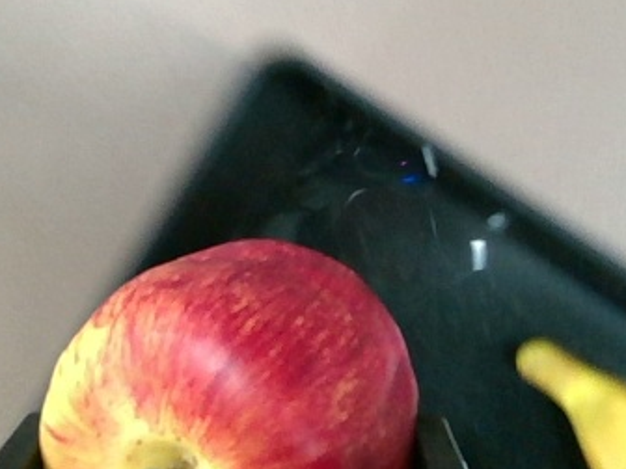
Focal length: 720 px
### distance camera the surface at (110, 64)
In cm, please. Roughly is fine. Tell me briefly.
The depth of the surface at (110, 64) is 35 cm.

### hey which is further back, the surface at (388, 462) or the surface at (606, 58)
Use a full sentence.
Out of the surface at (388, 462) and the surface at (606, 58), the one further from the camera is the surface at (606, 58).

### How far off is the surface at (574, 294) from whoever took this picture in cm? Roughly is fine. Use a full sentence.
The estimated depth of the surface at (574, 294) from the camera is 32 cm.

